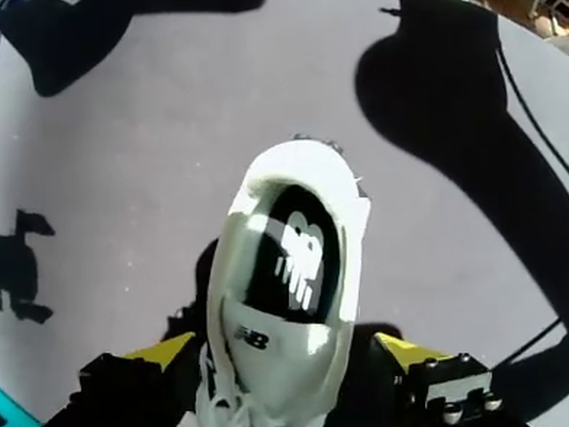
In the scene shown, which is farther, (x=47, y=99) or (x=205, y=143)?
(x=47, y=99)

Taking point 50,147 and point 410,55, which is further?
point 50,147

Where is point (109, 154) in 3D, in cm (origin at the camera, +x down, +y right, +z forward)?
(-5.7, -16.7, 25.7)

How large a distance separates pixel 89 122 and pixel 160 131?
93 millimetres

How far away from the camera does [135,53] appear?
0.260 meters

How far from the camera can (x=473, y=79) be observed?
23.2 cm

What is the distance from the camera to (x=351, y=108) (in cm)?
24.0

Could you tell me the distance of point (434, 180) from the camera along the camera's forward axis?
0.762 feet

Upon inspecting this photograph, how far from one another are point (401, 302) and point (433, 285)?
0.102 feet

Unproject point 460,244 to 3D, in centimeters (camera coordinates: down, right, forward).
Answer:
(2.6, 14.9, 22.8)

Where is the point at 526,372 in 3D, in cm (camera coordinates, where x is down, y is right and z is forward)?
(16.4, 25.2, 21.3)

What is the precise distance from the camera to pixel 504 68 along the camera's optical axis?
23.0 centimetres

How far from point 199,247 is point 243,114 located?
11.7 cm

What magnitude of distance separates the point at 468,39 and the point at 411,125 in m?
0.130

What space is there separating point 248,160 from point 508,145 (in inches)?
9.45

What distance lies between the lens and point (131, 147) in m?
0.255

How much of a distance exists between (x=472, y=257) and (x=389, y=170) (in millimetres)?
105

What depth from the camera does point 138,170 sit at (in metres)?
0.253

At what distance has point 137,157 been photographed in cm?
25.4

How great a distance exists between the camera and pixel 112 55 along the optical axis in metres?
0.263

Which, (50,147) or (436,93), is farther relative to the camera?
(50,147)
